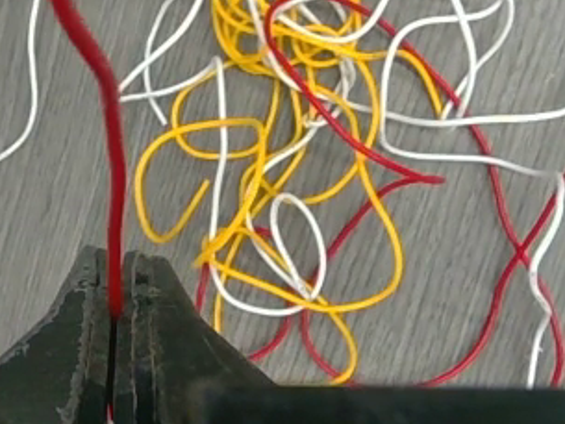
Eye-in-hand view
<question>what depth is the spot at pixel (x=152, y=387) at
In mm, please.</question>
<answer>83 mm</answer>
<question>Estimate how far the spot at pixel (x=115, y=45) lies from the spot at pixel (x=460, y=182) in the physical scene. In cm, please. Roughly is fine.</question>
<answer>12 cm</answer>
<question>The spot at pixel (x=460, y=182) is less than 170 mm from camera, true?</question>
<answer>no</answer>
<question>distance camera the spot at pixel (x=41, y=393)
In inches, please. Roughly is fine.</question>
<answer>3 in</answer>
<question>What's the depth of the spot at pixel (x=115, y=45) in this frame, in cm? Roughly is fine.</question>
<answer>26 cm</answer>
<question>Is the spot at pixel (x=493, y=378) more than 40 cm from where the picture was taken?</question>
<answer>no</answer>
